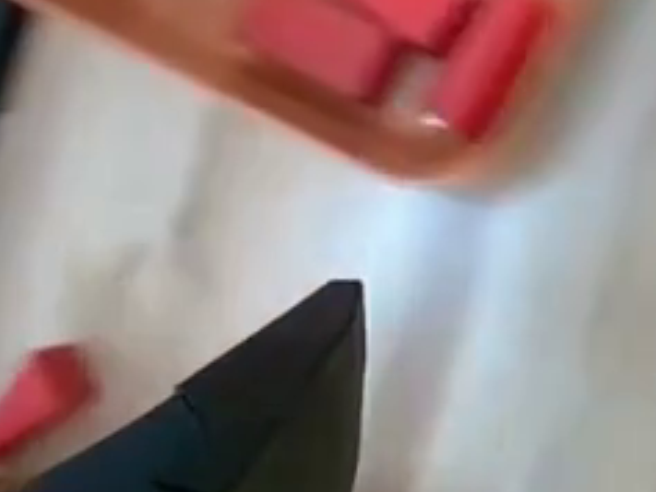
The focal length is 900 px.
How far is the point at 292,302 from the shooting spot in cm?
38.2

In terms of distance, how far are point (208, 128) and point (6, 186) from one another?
0.318 ft

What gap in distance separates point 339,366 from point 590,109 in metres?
0.287

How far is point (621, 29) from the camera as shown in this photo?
341 millimetres

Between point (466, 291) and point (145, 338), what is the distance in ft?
0.457

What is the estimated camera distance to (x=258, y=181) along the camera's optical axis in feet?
1.259

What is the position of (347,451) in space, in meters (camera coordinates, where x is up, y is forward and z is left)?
(-0.021, 0.093, -0.002)

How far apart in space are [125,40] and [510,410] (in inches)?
8.14

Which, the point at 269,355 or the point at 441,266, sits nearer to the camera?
the point at 269,355

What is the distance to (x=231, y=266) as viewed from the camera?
1.274 feet

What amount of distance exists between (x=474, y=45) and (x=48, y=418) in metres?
0.227

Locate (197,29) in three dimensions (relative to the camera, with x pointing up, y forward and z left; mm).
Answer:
(93, 385, 54)

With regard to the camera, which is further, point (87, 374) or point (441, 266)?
point (87, 374)

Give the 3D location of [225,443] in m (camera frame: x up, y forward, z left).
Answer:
(-0.014, 0.069, 0.007)

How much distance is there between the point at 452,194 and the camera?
1.186 feet

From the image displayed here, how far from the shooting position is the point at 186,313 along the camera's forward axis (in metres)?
0.394

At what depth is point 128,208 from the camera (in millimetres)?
400

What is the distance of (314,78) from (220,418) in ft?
0.926

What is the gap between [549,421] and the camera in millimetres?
354

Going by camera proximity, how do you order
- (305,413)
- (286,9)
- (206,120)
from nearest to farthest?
(305,413)
(286,9)
(206,120)

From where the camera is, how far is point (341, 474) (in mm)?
91

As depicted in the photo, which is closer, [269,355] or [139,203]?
[269,355]

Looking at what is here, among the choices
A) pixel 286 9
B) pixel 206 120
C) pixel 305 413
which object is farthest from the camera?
pixel 206 120
